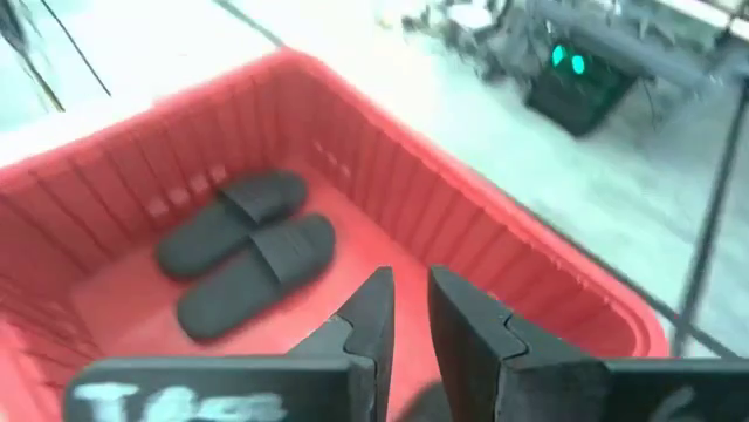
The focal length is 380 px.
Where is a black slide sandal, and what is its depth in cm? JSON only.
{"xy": [263, 197], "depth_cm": 56.6}
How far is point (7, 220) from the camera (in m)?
0.378
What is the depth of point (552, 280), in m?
0.419
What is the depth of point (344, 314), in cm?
7.3
